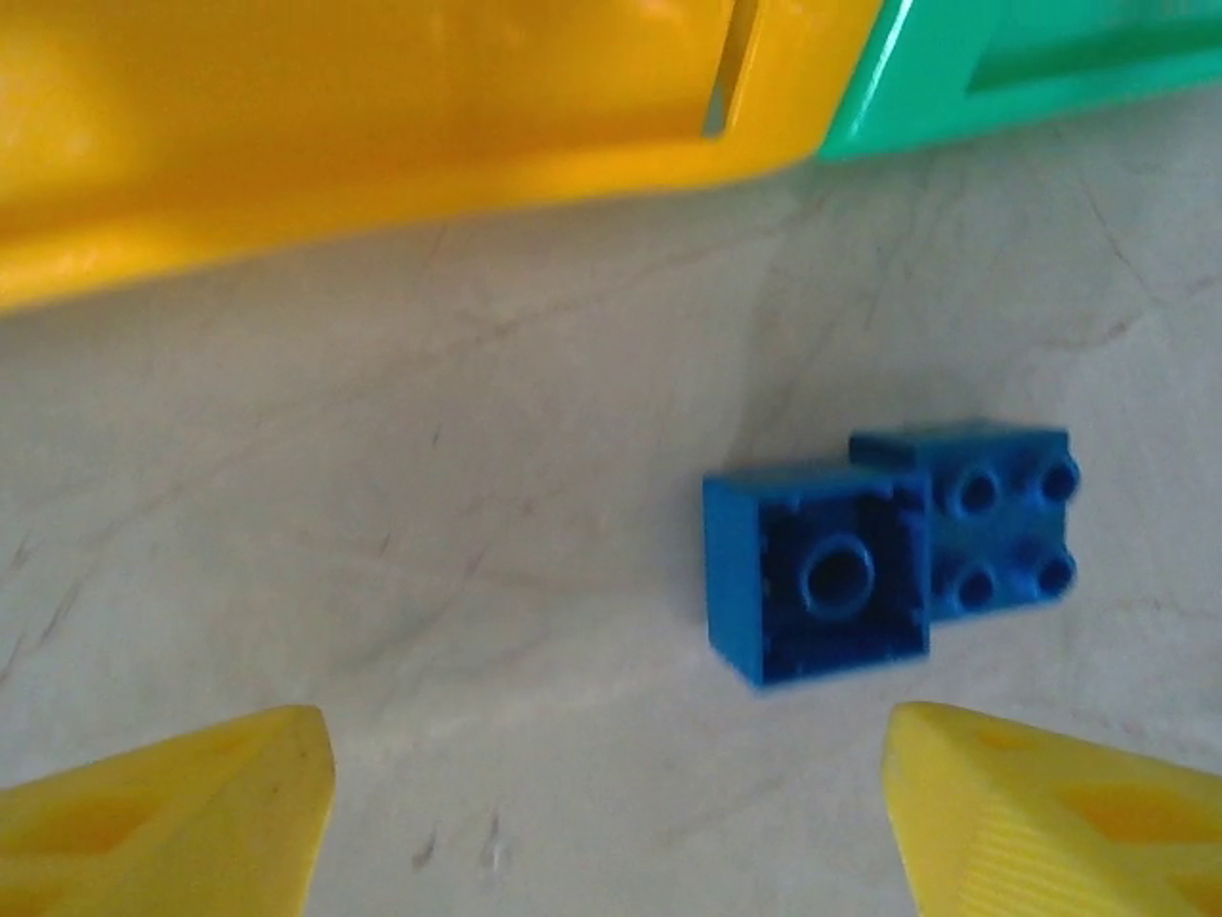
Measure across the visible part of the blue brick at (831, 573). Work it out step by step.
Real size: about 3.5 cm
Edge pixels: (707, 577), (929, 570)
Apparent size = sqrt((929 - 707)^2 + (577 - 570)^2) = 222 px
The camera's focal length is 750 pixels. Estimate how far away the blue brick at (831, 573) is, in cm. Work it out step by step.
Depth = focal length * real size / apparent size = 750 * 3.5 / 222 = 11.8 cm
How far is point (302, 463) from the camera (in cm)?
11.4
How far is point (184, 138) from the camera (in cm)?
6.8
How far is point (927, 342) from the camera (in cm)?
14.0
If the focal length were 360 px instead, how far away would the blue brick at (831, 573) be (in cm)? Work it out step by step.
Depth = focal length * real size / apparent size = 360 * 3.5 / 222 = 5.7 cm
